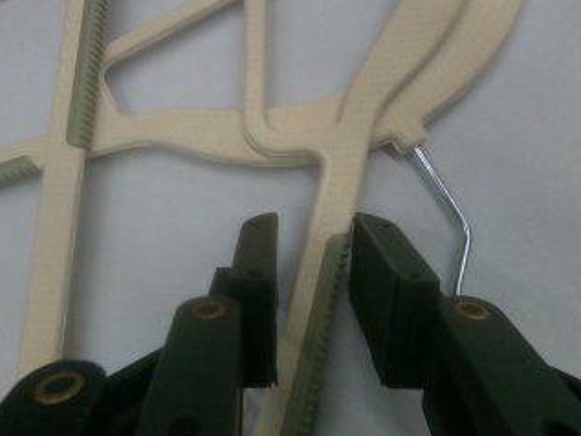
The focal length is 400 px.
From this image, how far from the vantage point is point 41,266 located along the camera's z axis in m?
0.094

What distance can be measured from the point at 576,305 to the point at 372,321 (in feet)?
0.200

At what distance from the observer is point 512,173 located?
0.111 m

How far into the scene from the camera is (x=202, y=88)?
125 mm

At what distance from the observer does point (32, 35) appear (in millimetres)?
136

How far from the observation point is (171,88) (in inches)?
4.94

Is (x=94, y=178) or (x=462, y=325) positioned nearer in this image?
(x=462, y=325)

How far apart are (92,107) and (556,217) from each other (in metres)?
0.137

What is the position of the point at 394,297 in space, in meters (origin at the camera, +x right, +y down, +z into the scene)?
(0.018, 0.014, 0.070)

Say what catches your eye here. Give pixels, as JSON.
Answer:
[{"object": "wire hook", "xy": [466, 235]}]

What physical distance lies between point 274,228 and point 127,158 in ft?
0.206

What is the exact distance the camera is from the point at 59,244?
9.5 cm

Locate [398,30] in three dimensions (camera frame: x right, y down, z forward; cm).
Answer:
(3.1, -5.5, 11.6)

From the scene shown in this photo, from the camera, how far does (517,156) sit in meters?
0.112

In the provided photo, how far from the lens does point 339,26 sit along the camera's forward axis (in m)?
0.125

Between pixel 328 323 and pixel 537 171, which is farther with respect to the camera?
pixel 537 171
